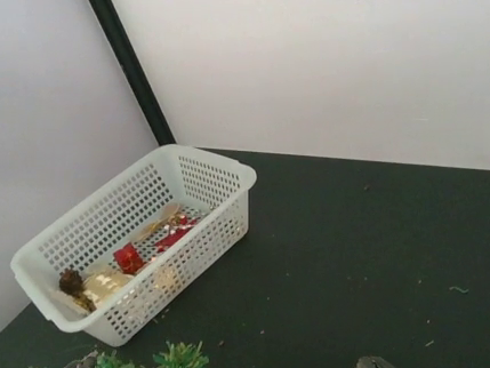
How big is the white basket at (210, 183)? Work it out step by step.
Real span ≈ 35.0 cm
Edge pixels: (45, 317), (241, 164)
Span in pixels = √((241 − 45)² + (317 − 164)²) = 249 px
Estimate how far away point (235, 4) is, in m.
0.699
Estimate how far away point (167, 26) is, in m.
0.813
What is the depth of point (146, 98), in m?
0.964
